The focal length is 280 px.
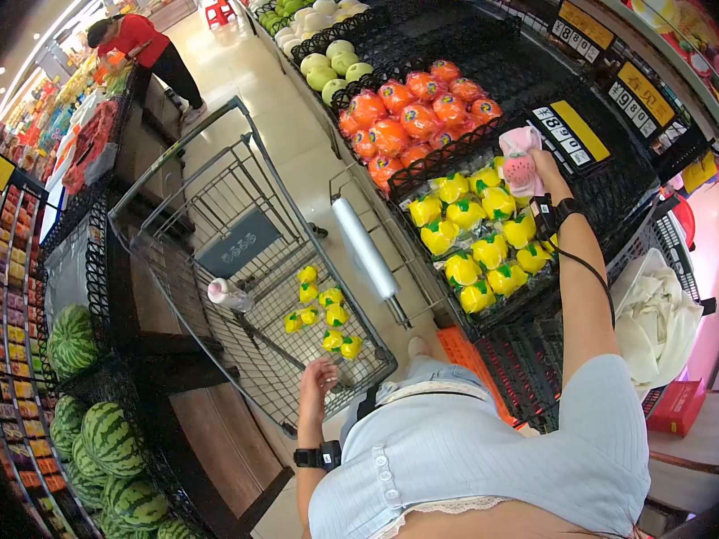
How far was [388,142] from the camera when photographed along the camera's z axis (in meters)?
0.53

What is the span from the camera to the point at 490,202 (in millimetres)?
515

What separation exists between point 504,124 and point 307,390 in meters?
0.70

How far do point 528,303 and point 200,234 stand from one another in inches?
34.87

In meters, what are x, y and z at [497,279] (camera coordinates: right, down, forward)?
(0.272, 0.021, 0.497)

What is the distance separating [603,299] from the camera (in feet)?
0.75

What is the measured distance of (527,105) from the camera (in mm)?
494

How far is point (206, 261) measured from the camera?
78.9cm

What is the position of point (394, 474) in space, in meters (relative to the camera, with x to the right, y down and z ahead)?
(0.030, 0.186, 0.198)

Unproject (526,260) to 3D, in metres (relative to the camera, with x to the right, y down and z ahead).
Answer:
(0.338, -0.018, 0.487)

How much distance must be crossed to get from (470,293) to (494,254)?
93 mm

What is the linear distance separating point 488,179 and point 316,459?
64.8 centimetres

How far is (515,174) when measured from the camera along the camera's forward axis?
0.43m

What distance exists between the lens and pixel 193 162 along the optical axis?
7.001 ft

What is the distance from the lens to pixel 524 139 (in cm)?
41.7

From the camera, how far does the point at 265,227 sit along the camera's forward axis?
2.814 feet

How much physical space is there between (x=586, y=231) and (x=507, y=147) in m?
0.24
